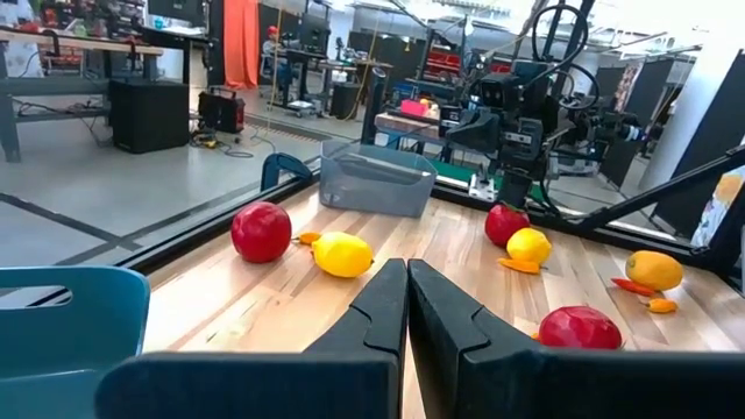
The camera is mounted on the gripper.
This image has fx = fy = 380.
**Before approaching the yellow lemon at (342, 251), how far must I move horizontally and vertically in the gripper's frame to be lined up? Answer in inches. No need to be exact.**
Left: 2in; down: 5in.

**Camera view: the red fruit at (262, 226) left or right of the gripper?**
Left.

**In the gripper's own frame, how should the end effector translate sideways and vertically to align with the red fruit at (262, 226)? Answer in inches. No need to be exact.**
Left: 5in; down: 4in.

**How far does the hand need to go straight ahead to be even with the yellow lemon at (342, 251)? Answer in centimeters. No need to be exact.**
About 28cm.

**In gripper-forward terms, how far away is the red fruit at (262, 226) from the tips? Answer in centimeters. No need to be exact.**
About 29cm.

